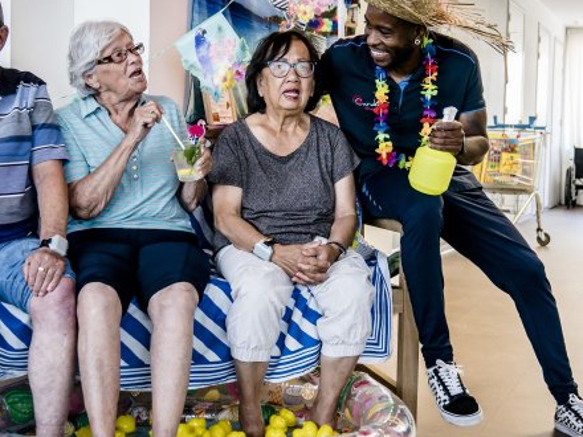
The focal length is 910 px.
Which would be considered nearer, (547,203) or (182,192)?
(182,192)

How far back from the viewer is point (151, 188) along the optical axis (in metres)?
2.49

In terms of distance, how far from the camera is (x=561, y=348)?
9.09 feet

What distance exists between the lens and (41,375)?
6.92 feet

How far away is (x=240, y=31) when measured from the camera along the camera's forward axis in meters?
3.84

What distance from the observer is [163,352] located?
2.12 meters

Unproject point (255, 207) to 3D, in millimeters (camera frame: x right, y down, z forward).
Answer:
(-101, -31, 2535)

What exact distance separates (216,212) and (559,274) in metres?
4.31

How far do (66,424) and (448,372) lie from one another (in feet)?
3.53

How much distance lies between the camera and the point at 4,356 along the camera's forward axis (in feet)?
7.49

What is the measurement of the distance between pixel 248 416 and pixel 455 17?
1297mm

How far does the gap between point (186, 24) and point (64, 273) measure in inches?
75.0

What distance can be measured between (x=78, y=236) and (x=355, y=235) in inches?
30.4

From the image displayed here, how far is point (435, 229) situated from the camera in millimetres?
2591

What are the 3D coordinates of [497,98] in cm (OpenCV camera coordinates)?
(199, -116, 883)

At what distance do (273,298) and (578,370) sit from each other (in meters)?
1.82

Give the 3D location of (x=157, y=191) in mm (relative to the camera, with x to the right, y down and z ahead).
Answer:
(-369, -74, 2497)

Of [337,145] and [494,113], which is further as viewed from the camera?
[494,113]

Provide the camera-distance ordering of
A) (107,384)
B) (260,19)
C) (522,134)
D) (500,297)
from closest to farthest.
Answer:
(107,384) → (260,19) → (500,297) → (522,134)

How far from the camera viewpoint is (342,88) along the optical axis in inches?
108

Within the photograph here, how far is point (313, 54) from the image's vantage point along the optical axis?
2560mm

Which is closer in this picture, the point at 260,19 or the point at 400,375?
the point at 400,375

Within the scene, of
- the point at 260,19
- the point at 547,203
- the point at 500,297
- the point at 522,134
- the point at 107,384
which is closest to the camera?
the point at 107,384
